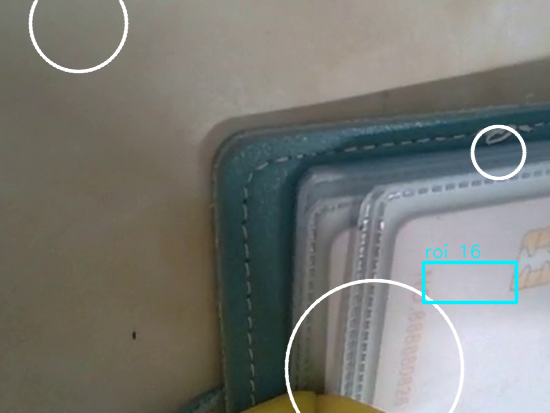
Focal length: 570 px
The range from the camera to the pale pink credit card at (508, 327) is 0.09 m.
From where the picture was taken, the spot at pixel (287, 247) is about 0.08 m away.
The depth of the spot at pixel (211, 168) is 0.07 m.
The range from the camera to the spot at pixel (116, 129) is 0.06 m.
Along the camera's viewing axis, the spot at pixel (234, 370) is 0.08 m out.
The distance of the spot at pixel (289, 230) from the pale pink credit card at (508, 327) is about 0.05 m.
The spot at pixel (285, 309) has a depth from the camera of 0.08 m.
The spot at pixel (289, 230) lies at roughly 0.08 m from the camera.
